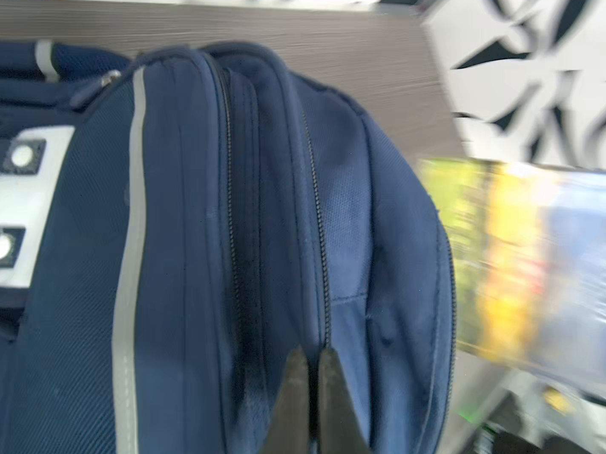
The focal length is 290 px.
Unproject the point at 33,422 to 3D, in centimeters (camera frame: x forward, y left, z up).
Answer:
(11.9, 10.5, -7.1)

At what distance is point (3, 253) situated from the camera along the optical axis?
0.15 meters

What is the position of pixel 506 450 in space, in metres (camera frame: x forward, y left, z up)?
(0.449, -0.309, -0.315)

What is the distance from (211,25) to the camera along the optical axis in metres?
0.40

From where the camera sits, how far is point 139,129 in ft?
0.42

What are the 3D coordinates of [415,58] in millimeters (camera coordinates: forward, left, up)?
(575, -236, 332)

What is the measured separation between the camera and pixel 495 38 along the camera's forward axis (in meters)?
0.56

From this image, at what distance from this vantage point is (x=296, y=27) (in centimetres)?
45.8

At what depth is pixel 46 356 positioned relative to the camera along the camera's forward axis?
0.12m

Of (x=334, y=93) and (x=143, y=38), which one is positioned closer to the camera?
(x=334, y=93)

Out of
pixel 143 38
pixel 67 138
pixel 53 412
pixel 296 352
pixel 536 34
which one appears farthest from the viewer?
pixel 536 34

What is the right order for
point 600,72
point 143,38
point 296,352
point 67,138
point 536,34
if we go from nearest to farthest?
point 296,352
point 67,138
point 143,38
point 600,72
point 536,34

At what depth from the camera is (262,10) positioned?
1.425 feet

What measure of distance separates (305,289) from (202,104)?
0.08m

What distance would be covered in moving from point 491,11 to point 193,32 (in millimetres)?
583

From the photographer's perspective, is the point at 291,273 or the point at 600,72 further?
the point at 600,72

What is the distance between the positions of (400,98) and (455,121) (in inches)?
6.10

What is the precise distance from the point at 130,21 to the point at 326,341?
441 mm

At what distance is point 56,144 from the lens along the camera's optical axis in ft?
0.56

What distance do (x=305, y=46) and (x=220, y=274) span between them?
46.8cm

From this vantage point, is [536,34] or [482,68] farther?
[482,68]

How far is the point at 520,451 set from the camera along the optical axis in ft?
1.41

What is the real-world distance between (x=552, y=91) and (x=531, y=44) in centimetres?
9.5
